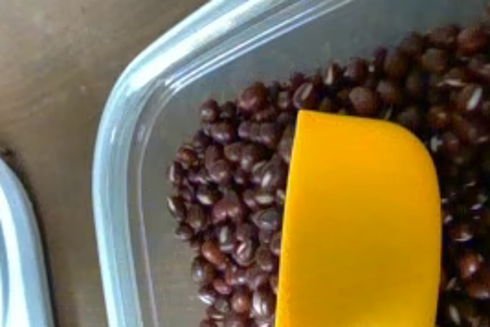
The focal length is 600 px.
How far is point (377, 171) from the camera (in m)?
0.119
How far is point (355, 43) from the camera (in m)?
0.139
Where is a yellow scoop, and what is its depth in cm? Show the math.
Position in the image: (360, 225)
Opposite edges: (281, 253), (440, 268)
Size in the image = √((440 − 281)² + (268 − 253)²) = 160 px
Actual size ≈ 3.2 cm
Depth = focal length × actual size ÷ size in the image = 600 × 3.2 ÷ 160 = 12.0 cm
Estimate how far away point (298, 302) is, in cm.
11.0
